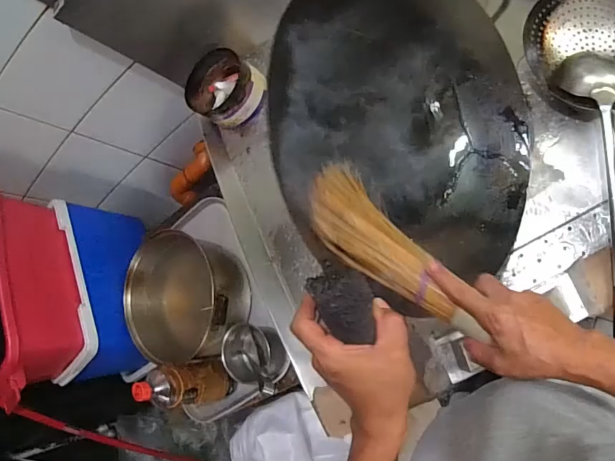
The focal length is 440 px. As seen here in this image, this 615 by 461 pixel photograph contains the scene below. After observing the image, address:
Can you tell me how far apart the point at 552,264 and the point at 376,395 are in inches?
18.05

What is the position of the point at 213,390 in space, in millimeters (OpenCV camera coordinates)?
(-204, 315, 847)

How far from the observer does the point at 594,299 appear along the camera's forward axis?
22.58 inches

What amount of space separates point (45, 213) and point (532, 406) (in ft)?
3.742

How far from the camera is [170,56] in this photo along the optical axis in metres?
0.916

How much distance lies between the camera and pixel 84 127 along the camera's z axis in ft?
3.776

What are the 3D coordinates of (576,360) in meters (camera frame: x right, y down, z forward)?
(0.240, 0.116, 0.332)

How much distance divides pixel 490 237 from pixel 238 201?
52.2 centimetres

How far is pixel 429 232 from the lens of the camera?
61.0 centimetres

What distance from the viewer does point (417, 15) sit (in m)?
0.520

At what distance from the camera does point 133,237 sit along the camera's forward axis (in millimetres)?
1224

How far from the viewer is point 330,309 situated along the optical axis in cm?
36.9

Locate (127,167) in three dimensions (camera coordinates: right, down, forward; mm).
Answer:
(-569, -203, 1286)

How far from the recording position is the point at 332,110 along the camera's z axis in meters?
0.502

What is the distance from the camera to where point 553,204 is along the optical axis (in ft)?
2.166
